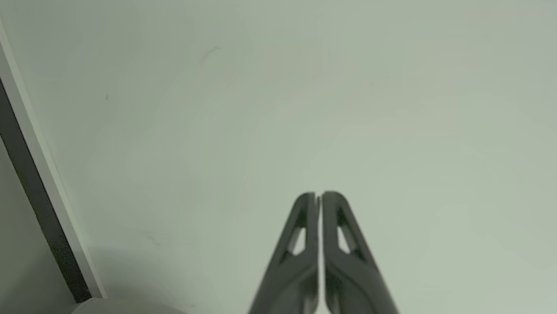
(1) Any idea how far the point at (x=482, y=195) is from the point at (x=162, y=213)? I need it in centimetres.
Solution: 59.5 centimetres
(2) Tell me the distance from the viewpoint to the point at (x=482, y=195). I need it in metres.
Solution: 0.654 metres
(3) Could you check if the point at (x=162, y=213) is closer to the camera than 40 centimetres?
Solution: No
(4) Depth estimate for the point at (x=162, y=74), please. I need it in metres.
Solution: 0.610 metres
